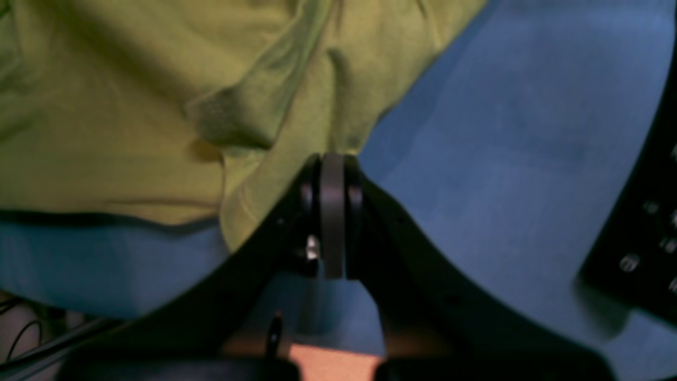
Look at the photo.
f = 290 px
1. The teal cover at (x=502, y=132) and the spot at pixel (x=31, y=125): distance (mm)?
Approx. 241 mm
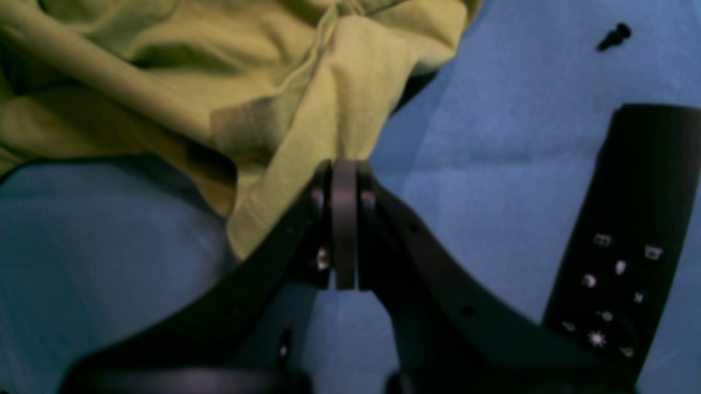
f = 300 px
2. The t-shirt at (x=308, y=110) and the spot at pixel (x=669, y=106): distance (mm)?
Approx. 165 mm
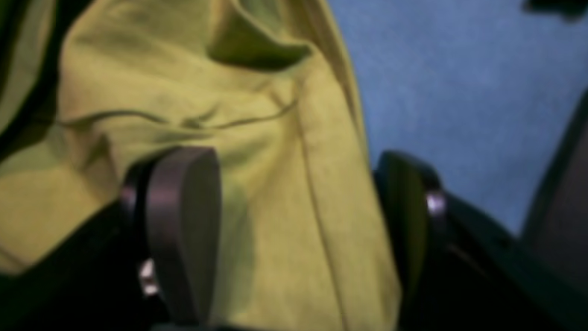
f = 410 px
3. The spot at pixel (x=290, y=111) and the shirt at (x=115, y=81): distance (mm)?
Approx. 48 mm
